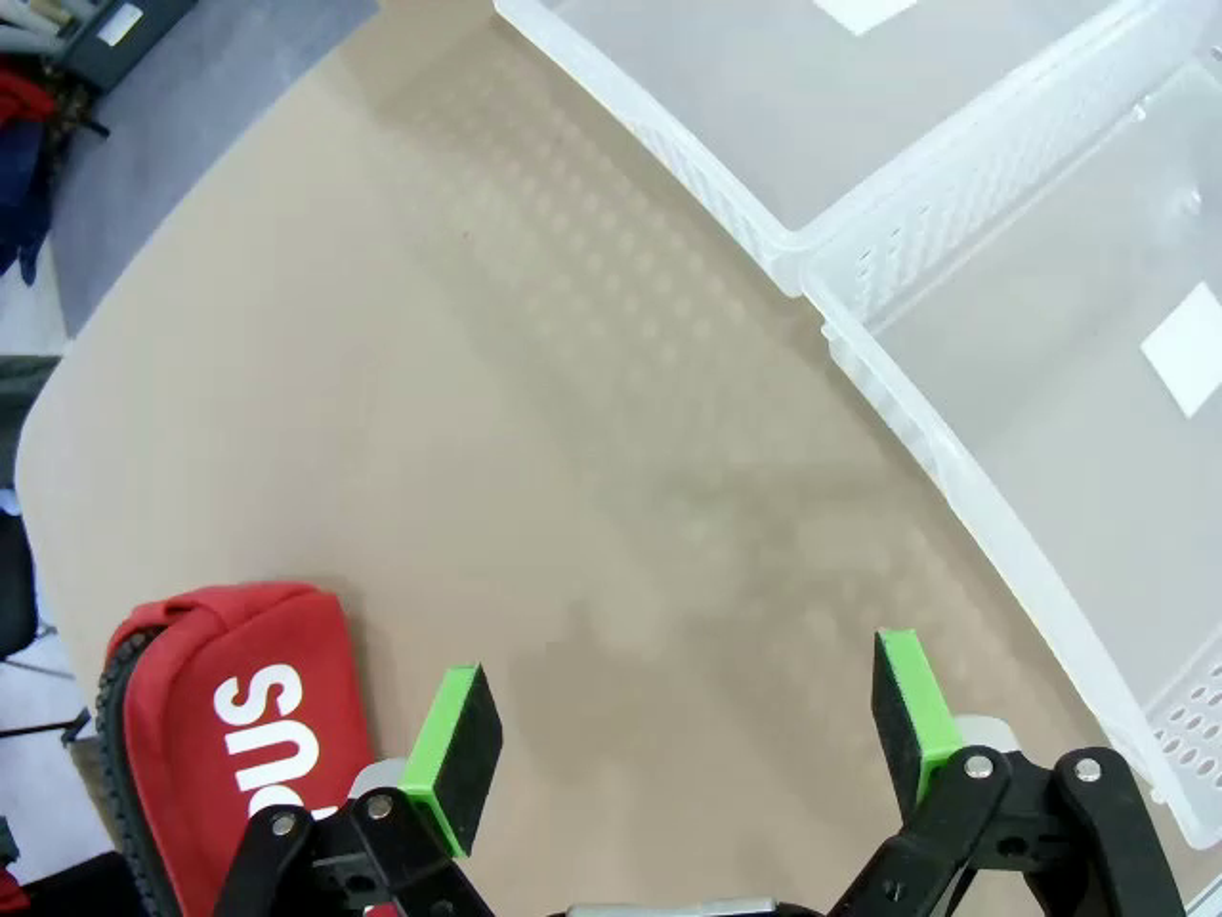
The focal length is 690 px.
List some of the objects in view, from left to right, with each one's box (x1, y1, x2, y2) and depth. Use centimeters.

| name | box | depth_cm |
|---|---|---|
| red pouch | [97, 583, 372, 917] | 21.6 |
| white plastic basket | [495, 0, 1203, 298] | 24.8 |
| white plastic basket | [804, 55, 1222, 848] | 22.1 |
| white paper square | [1142, 283, 1222, 418] | 20.4 |

